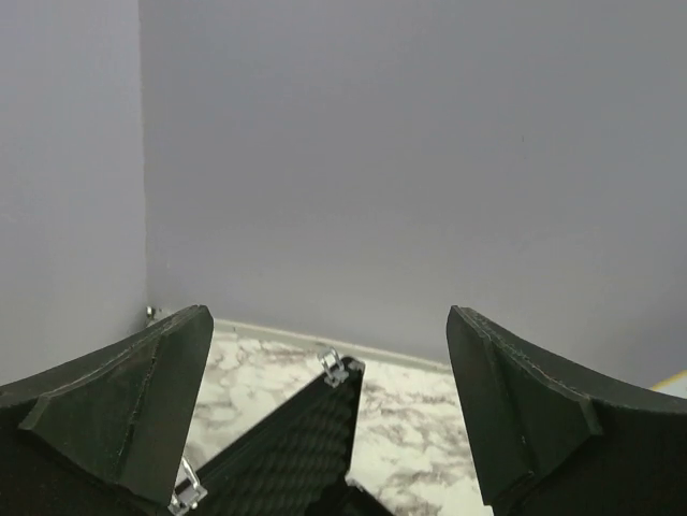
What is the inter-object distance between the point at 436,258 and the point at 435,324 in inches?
6.24

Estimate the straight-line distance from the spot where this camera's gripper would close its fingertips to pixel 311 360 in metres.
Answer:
0.701

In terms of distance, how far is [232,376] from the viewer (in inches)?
29.35

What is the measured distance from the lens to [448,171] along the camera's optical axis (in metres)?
0.680

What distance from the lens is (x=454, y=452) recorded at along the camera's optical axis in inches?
28.64

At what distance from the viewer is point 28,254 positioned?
1.458ft

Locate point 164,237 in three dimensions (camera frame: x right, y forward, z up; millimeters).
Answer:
(-333, 766, 48)

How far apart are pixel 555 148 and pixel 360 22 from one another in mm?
353

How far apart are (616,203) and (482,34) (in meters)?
0.365

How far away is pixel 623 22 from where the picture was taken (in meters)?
0.556

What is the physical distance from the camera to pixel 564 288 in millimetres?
799

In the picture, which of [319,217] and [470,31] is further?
[319,217]

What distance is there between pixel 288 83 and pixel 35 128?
32.7cm

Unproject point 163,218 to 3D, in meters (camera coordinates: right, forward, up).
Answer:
(-0.326, 0.745, 0.079)

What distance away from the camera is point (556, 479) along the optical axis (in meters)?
0.073

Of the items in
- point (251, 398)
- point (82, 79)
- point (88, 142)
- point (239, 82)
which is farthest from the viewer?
point (251, 398)

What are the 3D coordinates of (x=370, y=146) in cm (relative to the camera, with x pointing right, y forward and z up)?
(3.7, 66.3, 18.3)

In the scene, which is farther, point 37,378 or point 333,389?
point 333,389

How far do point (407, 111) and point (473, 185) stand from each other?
0.545 feet

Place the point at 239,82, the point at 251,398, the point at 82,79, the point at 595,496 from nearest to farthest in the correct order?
1. the point at 595,496
2. the point at 82,79
3. the point at 239,82
4. the point at 251,398

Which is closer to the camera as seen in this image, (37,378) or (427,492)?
(37,378)

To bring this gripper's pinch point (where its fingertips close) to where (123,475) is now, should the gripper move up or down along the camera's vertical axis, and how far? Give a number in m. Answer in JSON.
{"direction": "down", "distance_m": 0.027}

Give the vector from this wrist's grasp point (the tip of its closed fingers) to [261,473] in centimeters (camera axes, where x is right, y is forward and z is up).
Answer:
(-8.0, 27.6, -19.5)

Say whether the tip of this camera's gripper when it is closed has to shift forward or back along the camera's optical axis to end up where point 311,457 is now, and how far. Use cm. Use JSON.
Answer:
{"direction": "forward", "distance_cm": 36.1}

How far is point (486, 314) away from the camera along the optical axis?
33.03 inches

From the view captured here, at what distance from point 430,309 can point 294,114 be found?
44.7 cm

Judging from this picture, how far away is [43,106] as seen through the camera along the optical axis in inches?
16.63
